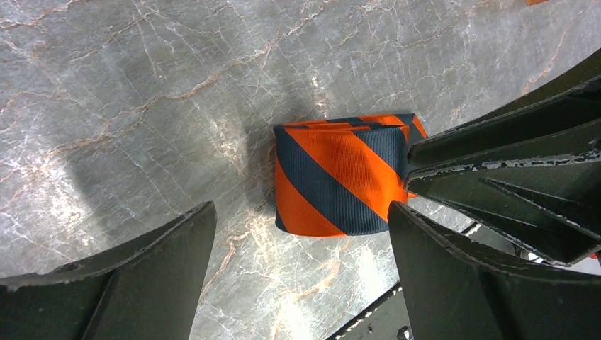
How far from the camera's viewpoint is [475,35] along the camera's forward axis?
0.288 meters

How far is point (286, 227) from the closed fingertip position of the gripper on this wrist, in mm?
29

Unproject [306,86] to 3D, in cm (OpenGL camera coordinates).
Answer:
(0.1, 5.5, -20.2)

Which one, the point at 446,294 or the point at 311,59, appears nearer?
the point at 446,294

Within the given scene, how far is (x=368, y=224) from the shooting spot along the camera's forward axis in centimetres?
16.1

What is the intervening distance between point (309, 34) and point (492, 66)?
219mm

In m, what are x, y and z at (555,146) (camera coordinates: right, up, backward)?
(0.096, 0.010, -0.117)

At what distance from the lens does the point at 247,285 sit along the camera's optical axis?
0.643 ft

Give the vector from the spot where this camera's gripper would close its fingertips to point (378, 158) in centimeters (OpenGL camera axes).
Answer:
(3.9, 2.5, -0.7)

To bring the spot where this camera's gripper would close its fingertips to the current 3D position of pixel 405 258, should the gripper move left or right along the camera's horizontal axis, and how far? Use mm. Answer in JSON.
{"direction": "right", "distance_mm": 42}

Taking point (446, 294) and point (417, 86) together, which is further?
point (417, 86)

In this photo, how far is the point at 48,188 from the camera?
139mm

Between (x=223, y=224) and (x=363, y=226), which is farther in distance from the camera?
(x=223, y=224)

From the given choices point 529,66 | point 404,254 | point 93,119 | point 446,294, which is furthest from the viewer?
point 529,66

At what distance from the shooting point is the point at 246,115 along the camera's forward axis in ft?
0.600

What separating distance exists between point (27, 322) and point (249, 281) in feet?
0.497

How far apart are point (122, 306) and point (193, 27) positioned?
0.142 metres

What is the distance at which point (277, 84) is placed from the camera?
191 millimetres

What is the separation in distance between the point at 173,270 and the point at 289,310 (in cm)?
13.5

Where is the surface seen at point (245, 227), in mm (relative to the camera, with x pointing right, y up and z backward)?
(-37, -35, -191)

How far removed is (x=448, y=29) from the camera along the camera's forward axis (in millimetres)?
268

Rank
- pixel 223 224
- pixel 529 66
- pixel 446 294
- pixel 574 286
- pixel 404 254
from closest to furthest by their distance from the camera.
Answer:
pixel 574 286 < pixel 446 294 < pixel 404 254 < pixel 223 224 < pixel 529 66

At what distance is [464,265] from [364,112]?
0.541 ft

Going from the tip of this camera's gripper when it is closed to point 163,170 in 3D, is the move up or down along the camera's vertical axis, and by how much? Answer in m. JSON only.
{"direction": "up", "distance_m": 0.019}

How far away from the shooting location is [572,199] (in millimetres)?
133

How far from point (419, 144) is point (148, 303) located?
14.6 cm

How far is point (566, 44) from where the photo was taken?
1.272 ft
